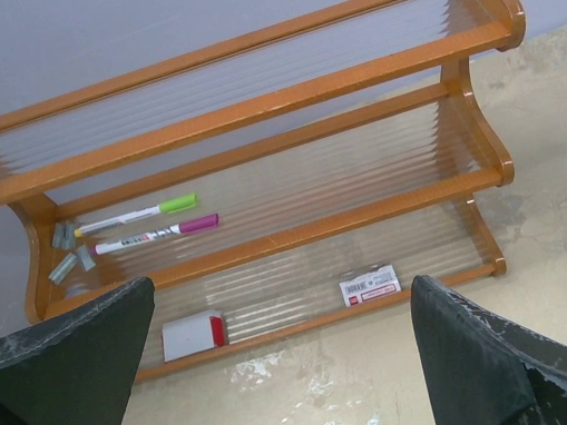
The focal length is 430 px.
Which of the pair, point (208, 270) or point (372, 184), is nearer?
point (208, 270)

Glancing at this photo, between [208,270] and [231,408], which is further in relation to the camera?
[231,408]

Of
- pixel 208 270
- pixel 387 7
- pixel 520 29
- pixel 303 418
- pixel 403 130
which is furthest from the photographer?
pixel 403 130

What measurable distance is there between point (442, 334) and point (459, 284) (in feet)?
1.444

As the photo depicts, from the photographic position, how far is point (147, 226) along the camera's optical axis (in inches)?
18.62

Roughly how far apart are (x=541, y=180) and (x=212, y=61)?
45.7 centimetres

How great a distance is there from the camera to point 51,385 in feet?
0.292

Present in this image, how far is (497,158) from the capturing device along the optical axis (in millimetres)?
400

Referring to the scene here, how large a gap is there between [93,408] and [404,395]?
43.5cm

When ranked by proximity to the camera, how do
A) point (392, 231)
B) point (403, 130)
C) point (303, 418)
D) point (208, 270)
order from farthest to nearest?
point (403, 130) > point (392, 231) > point (303, 418) > point (208, 270)

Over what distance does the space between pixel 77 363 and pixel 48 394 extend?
0.011 metres

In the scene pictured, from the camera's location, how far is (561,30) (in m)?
0.695

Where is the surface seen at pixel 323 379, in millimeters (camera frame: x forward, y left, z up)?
(499, -47, -194)

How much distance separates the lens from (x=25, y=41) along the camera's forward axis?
1.645 feet

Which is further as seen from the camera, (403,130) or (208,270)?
(403,130)

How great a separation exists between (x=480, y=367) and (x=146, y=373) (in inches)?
20.20

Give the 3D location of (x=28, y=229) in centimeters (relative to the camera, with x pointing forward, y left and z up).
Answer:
(46.7, 26.8, -1.8)

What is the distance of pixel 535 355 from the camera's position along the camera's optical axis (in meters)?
0.076

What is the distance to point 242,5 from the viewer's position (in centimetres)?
53.5

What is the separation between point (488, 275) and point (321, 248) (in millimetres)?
212

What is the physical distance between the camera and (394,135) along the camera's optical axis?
2.156 feet

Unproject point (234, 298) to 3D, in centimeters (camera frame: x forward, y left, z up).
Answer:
(57.9, 6.4, -11.4)

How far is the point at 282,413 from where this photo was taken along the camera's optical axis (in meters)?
0.491
